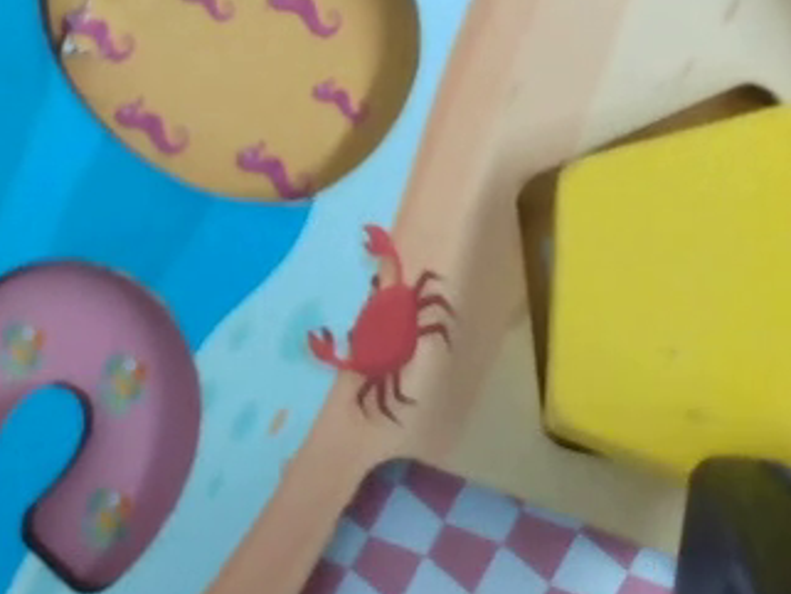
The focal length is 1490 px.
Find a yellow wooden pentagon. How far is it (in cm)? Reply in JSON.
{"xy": [757, 301], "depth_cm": 11.4}
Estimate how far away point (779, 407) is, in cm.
11.4
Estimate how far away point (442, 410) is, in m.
0.121
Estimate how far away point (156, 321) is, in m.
0.124
